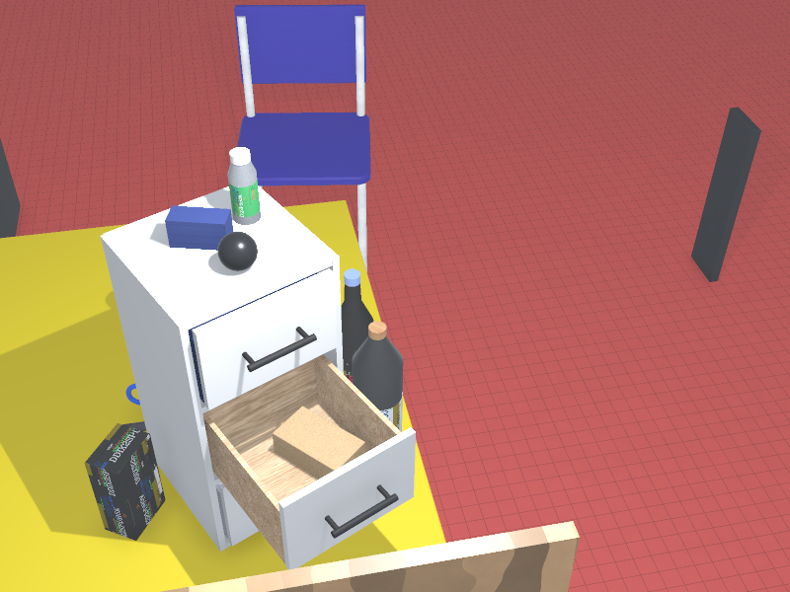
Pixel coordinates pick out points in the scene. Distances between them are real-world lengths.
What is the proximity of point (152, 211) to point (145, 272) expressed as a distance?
237.3 cm

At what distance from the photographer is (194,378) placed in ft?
4.462

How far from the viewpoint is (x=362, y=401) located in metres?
1.478

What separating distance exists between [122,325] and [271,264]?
12.52 inches

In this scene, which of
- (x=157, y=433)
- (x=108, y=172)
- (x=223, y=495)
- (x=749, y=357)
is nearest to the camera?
(x=223, y=495)

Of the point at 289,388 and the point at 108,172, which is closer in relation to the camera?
the point at 289,388

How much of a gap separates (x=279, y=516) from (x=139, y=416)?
24.87 inches

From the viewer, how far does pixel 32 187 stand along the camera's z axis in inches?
148.79

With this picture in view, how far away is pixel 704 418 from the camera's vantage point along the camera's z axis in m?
2.873

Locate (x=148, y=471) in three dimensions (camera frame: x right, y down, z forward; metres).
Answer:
(-0.415, 0.295, 1.615)

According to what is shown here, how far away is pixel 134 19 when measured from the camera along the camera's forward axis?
4.970 m

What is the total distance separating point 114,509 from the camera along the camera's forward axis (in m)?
1.597

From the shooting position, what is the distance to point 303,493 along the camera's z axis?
1304mm

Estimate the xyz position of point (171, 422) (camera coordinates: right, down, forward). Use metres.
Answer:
(-0.360, 0.204, 1.545)

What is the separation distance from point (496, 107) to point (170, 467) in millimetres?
2981

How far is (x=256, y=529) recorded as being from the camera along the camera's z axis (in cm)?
163.0

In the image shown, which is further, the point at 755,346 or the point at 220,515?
the point at 755,346

